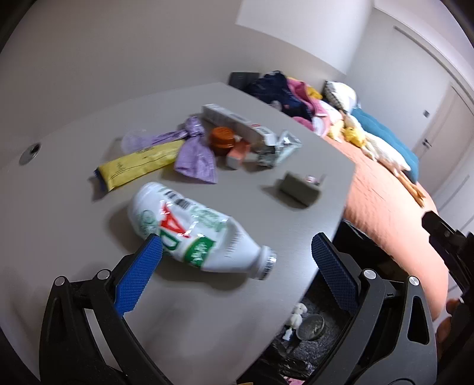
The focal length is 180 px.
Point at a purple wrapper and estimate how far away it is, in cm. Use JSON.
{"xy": [195, 157], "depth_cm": 24.3}
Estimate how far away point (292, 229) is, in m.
0.222
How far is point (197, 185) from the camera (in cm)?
23.2
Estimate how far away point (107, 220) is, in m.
0.164
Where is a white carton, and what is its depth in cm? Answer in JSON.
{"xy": [237, 121], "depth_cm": 28.3}
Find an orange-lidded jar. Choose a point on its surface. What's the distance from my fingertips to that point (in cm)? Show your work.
Where the fingertips would meet: pixel (238, 235), depth ~ 13.1 cm
Orange-lidded jar: pixel (222, 139), depth ~ 26.1 cm
Forward = object depth - fingertip depth = 26.1 - 13.1 = 13.0 cm
Right of the fingertips ~ -2.4 cm
Down from the fingertips ~ -10.5 cm
Total distance = sqrt(forward**2 + right**2 + down**2) = sqrt(13.0**2 + (-2.4)**2 + (-10.5)**2) = 16.9 cm
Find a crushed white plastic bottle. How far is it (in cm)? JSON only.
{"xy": [192, 228], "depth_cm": 14.9}
